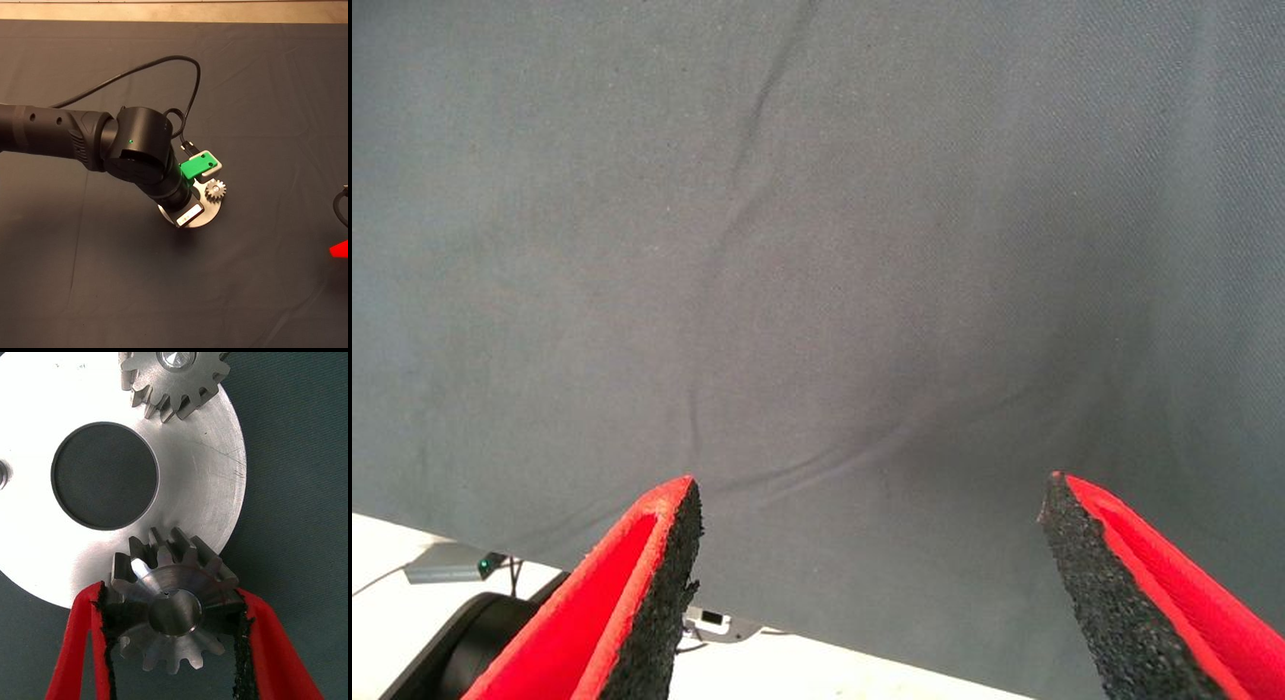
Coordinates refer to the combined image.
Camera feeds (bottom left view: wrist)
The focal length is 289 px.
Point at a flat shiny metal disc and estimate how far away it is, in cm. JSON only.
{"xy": [9, 538], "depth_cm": 13.4}
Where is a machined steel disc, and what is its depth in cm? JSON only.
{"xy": [32, 545], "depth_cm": 13.5}
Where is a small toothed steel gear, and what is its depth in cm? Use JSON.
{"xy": [172, 604], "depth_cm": 8.6}
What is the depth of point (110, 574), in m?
0.139
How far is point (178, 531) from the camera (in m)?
0.112
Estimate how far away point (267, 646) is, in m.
0.072
